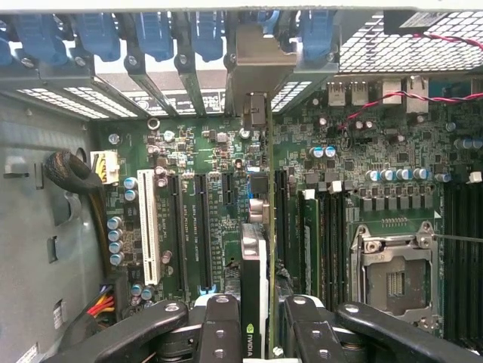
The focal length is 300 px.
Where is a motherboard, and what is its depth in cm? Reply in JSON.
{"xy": [189, 158], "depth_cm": 23.1}
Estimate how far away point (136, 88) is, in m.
0.15
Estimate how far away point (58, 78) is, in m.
0.12
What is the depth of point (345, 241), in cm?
23.9
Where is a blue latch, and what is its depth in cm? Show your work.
Position in the image: (151, 38)
Edge pixels: (138, 39), (170, 33)
Size in the image = sqrt((170 - 138)^2 + (39 - 33)^2) = 33 px
Real size: about 1.2 cm
Depth = focal length * real size / size in the image = 300 * 1.2 / 33 = 10.9 cm
